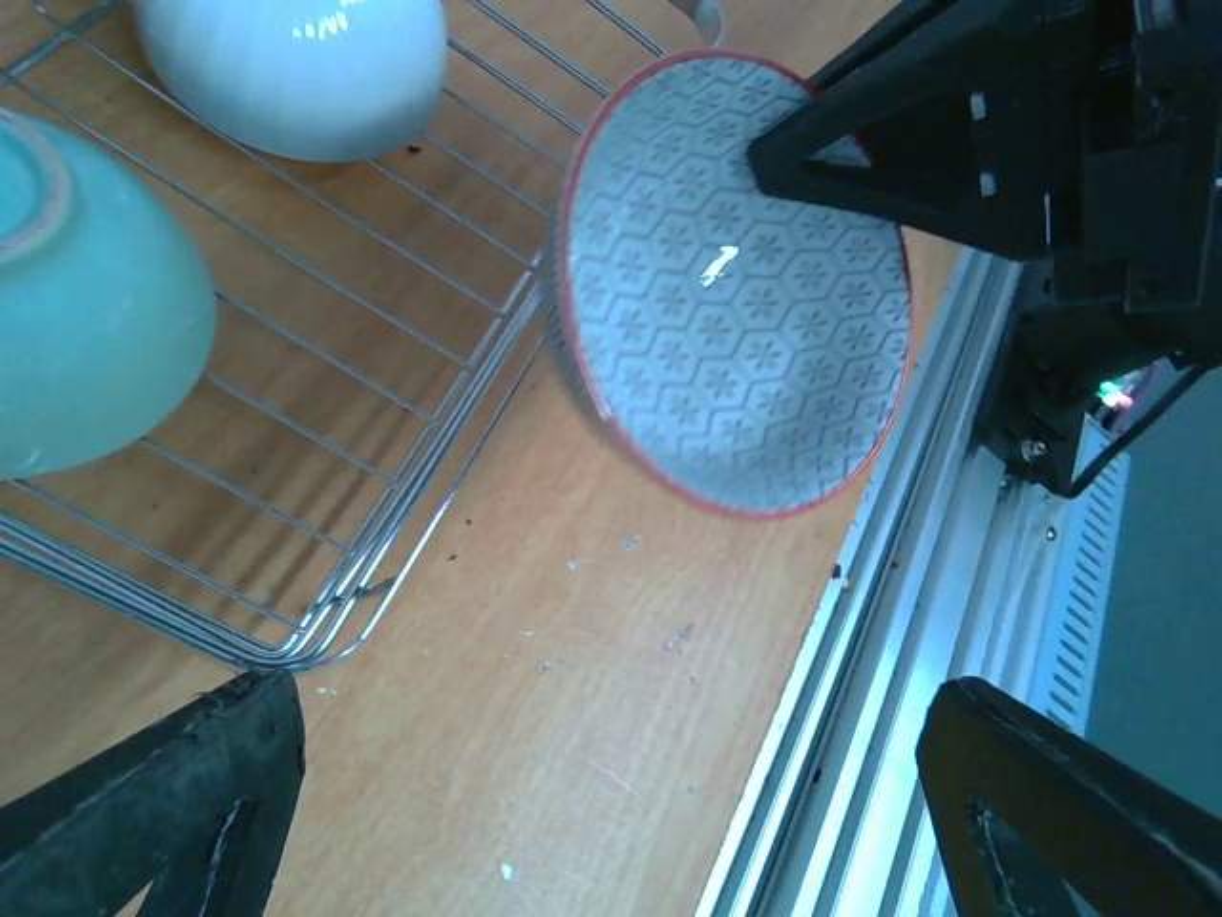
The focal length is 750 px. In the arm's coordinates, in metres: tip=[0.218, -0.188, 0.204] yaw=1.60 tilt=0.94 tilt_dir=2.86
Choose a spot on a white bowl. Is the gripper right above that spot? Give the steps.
White bowl: pixel (319, 81)
Where the gripper would land: (390, 760)
Offset right in the picture ≈ -0.065 m
Offset up in the picture ≈ 0.229 m
Picture right, in the arm's axes = (cos(yaw), sin(yaw)) = (cos(1.60), sin(1.60)) = (-0.029, 1.000)
Picture up, in the arm's axes = (-sin(yaw), cos(yaw)) = (-1.000, -0.029)
Move = offset right · picture right + offset up · picture up = -0.065 · (-0.029, 1.000) + 0.229 · (-1.000, -0.029) = (-0.227, -0.072) m
Goal = tip + move = (0.218, -0.188) + (-0.227, -0.072) = (-0.009, -0.260) m
Distance to move = √((-0.227)² + (-0.072)²) = 0.238 m
Lined up (within 0.02 m)? 0.238 ≥ 0.02, so no
